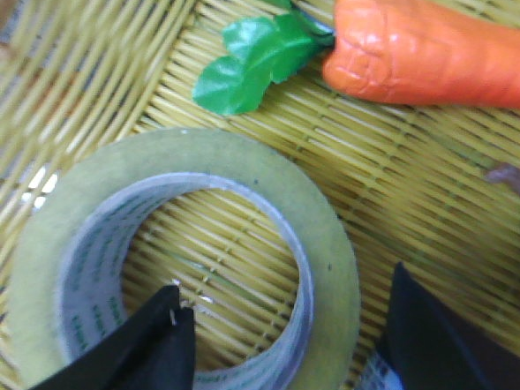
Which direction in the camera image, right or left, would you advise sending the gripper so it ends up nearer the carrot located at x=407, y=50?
right
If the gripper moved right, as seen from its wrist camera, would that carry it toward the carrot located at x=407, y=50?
yes
